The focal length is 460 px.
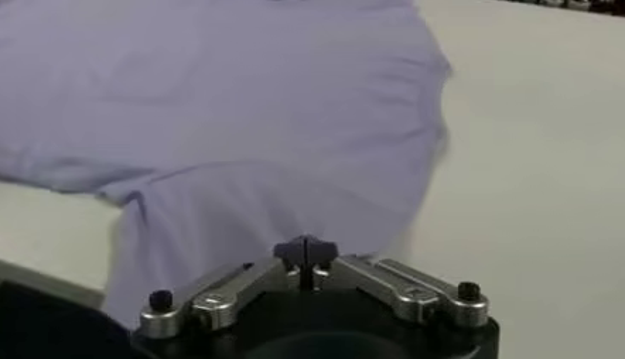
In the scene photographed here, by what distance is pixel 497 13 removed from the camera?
24.15 inches

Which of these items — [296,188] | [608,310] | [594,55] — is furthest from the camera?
[594,55]

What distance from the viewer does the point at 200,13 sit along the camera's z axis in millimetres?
578

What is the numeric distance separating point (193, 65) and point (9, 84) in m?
0.17

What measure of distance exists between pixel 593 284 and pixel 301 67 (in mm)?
332

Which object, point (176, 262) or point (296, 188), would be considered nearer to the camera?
point (176, 262)

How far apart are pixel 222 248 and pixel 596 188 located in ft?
0.97

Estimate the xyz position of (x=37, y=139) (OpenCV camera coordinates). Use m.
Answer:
(-0.232, -0.034, 0.390)

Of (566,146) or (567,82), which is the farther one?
(567,82)

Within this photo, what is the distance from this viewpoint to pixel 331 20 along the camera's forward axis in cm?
57.5

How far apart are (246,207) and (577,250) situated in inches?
9.22

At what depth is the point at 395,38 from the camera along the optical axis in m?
0.55

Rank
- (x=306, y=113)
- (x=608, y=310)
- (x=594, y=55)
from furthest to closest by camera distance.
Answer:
(x=594, y=55) → (x=306, y=113) → (x=608, y=310)

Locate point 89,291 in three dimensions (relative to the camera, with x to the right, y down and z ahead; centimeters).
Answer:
(-13.8, 7.0, 28.8)

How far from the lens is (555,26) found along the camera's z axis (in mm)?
590

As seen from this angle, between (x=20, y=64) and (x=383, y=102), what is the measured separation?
14.68 inches

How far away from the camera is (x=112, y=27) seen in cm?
54.0

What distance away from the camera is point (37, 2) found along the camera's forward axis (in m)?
0.59

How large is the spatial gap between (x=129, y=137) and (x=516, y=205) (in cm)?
32.0

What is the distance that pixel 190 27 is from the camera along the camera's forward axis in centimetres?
54.8

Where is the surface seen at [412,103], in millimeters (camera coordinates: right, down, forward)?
(96, -73, 447)

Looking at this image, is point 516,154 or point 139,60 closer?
point 516,154

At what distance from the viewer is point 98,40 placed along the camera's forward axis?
518mm
